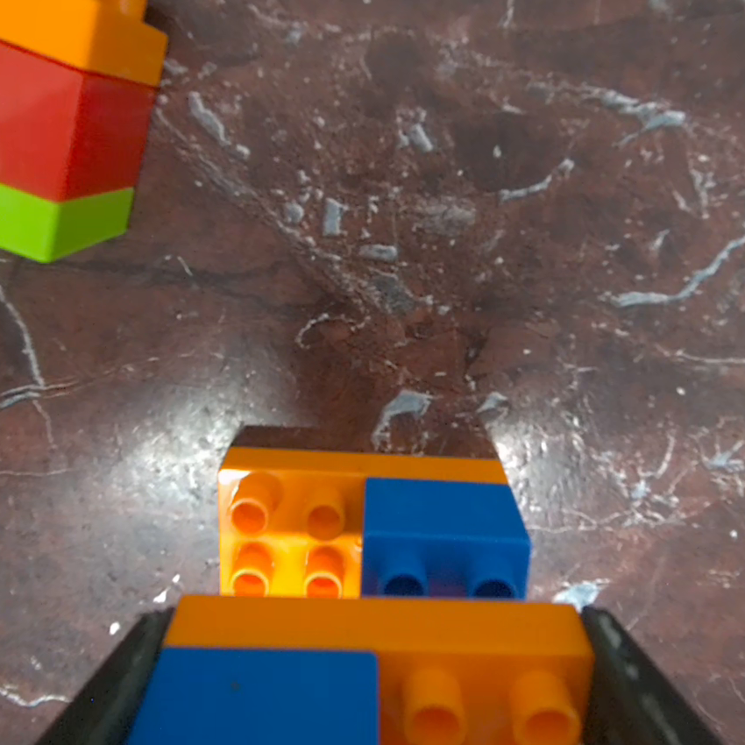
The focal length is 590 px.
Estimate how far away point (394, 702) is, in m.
0.086
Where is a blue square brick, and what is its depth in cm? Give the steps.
Pixel: (247, 722)
Edge pixels: (134, 720), (379, 724)
Size in pixels = sqrt((379 - 134)**2 + (724 - 720)**2) = 245 px
Real size ~ 3.0 cm
Distance from the camera = focal length * real size / size in pixels = 590 * 3.0 / 245 = 7.2 cm
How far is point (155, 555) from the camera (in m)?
0.145
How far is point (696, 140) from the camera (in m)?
0.121
